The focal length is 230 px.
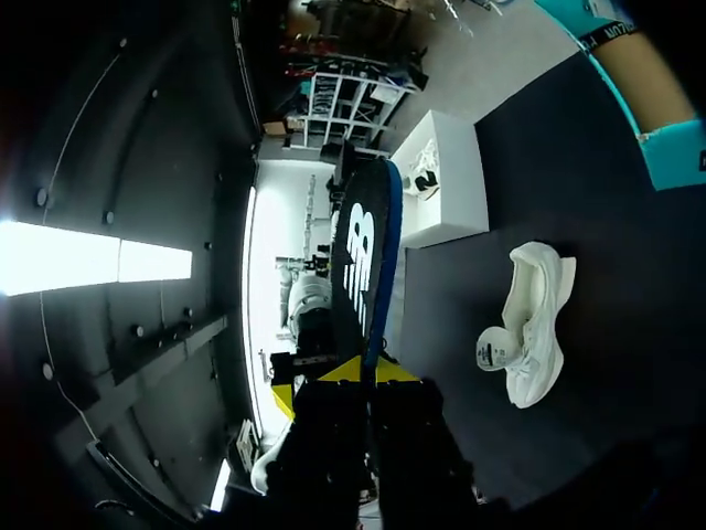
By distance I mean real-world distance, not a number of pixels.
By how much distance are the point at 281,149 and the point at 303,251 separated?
7.974ft

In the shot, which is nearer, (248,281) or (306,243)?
(306,243)

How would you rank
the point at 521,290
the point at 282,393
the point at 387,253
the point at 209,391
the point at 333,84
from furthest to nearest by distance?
the point at 209,391 → the point at 333,84 → the point at 521,290 → the point at 282,393 → the point at 387,253

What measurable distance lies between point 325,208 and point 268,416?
4951 mm

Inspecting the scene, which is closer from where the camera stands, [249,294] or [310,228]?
[310,228]

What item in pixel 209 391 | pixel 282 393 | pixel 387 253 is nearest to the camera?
pixel 387 253

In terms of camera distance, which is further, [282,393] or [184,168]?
[184,168]

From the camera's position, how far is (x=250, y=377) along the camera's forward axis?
13.932ft

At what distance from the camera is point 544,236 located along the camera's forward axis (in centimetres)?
33.1

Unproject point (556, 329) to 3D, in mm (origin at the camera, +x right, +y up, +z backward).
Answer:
(321, -99, -294)

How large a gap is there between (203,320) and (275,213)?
2.58 m

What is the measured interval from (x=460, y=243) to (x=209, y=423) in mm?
5290

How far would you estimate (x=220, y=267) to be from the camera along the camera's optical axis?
13.361 ft

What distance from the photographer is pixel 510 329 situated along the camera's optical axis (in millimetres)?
307

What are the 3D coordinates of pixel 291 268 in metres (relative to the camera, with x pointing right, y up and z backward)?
(-0.570, 0.021, -1.627)

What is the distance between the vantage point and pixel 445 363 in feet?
2.06

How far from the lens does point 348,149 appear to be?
3.25 m

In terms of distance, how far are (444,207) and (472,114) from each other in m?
1.72

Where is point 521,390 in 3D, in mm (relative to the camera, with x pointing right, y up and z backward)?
(255, -200, -292)

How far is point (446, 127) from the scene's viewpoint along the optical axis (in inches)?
18.03

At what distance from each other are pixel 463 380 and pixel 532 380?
28.3 centimetres

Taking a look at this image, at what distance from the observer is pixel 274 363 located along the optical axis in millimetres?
230

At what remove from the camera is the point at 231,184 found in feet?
13.30
